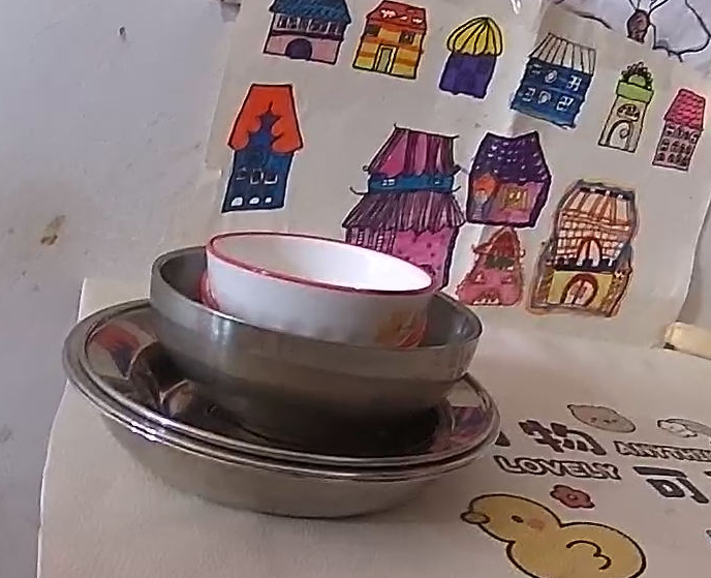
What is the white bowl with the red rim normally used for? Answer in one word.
Eating

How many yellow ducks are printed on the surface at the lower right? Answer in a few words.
One duck

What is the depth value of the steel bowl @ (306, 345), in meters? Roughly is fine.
0.25

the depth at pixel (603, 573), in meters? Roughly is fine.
0.25

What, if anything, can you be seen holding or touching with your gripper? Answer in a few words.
Nothing visible

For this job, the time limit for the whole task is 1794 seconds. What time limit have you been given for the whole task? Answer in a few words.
1794 seconds

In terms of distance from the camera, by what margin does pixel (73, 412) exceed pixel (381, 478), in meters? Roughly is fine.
0.06

